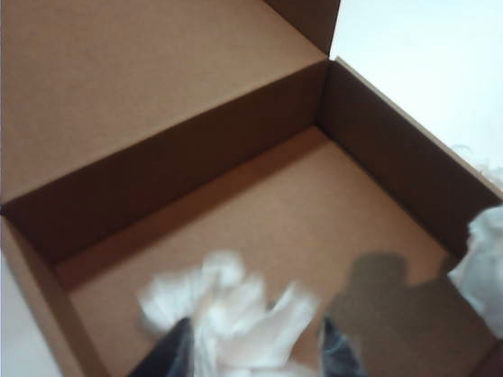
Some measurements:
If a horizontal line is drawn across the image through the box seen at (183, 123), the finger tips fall below it.
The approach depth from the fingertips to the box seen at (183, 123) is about 13.6 centimetres.
